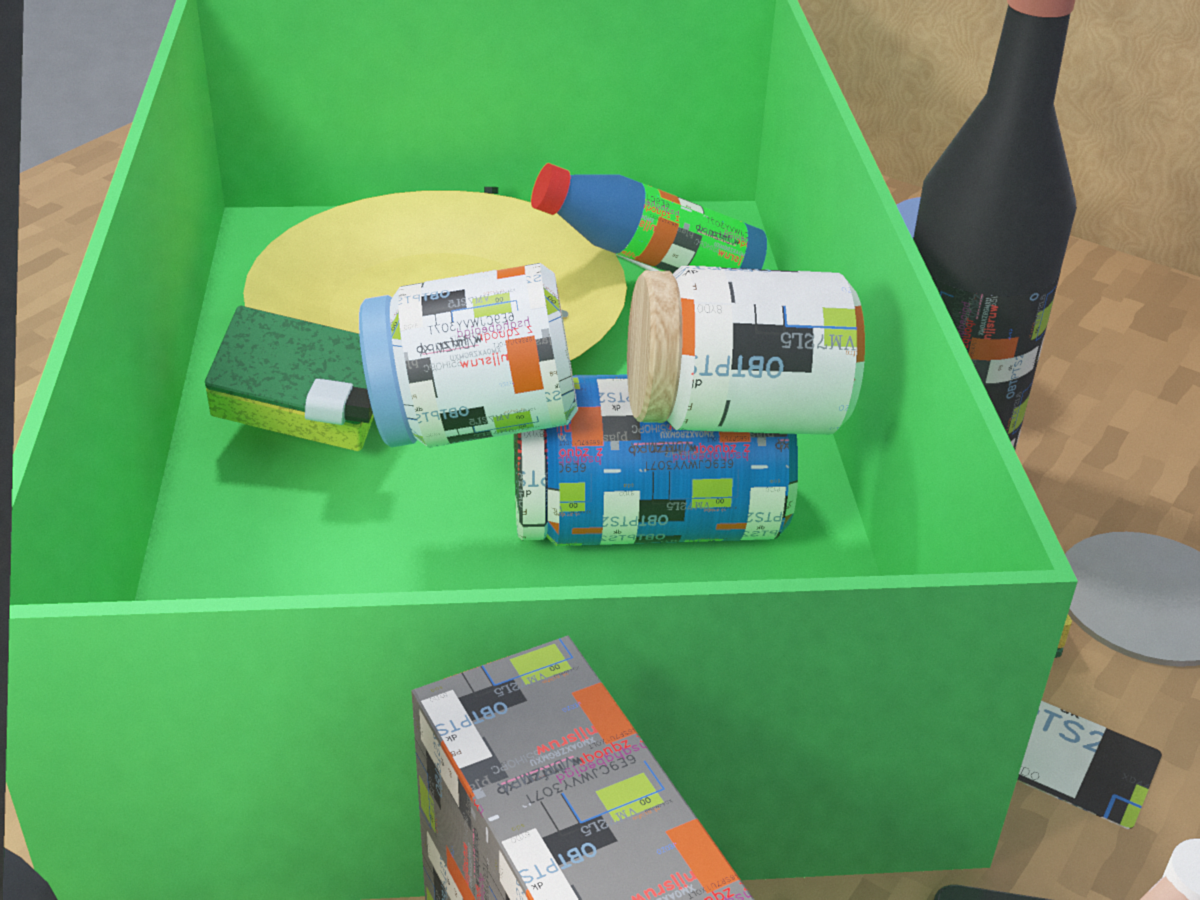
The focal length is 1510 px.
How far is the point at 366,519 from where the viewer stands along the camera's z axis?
82.6 cm

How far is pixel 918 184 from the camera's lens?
1155mm

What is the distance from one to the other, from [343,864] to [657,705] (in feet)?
0.502

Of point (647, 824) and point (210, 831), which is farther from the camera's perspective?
point (210, 831)

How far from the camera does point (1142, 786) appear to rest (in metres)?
0.698

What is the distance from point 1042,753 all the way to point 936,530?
0.386 ft

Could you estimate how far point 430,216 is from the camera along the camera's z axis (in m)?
1.052

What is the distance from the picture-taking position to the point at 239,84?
103.5 centimetres

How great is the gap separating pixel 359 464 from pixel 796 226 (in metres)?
0.329

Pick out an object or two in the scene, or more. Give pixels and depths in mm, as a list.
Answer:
- jar [648,477]: 760 mm

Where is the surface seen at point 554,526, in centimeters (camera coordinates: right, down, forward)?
(-2.3, 3.9, 77.3)

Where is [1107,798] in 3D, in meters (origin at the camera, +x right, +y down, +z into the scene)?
(0.232, 0.159, 0.692)

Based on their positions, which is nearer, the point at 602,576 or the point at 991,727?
the point at 991,727

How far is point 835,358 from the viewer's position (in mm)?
704

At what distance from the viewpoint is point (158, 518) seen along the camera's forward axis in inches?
32.34

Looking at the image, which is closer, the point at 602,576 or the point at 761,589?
the point at 761,589

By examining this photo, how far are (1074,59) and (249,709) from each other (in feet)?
2.464

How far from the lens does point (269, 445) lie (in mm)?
875
